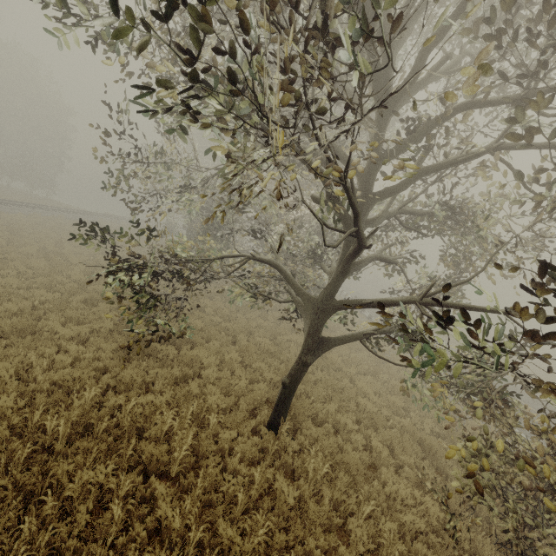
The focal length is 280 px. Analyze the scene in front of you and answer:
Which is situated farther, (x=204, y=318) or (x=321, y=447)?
(x=204, y=318)

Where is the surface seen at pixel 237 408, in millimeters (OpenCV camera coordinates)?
(-1119, 3623, 7703)

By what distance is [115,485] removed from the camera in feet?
13.8

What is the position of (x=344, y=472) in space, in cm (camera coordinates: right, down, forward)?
(144, 422, 604)

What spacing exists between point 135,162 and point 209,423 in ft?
21.9

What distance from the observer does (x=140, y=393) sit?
689cm

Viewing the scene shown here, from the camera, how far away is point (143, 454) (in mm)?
5297

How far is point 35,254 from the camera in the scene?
46.2 ft

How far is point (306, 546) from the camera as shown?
446 cm

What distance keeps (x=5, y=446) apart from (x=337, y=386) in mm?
8652

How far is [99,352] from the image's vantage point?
25.5 ft

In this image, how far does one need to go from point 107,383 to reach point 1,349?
235cm

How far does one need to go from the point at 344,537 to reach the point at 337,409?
12.5 ft

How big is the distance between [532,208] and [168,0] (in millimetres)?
5667

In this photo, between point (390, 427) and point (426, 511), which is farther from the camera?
point (390, 427)

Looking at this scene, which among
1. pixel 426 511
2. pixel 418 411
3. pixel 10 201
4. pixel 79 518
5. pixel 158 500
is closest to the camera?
pixel 79 518

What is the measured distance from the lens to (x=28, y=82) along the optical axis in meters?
30.7

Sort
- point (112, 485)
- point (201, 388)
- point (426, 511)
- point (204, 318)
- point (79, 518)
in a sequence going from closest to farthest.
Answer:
point (79, 518) → point (112, 485) → point (426, 511) → point (201, 388) → point (204, 318)

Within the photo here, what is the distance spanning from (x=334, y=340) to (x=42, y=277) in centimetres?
1206

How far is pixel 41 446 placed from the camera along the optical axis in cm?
462

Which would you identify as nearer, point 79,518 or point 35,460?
point 79,518

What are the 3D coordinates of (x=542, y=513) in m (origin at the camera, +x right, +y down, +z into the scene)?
(4.41, 3.93, 4.64)
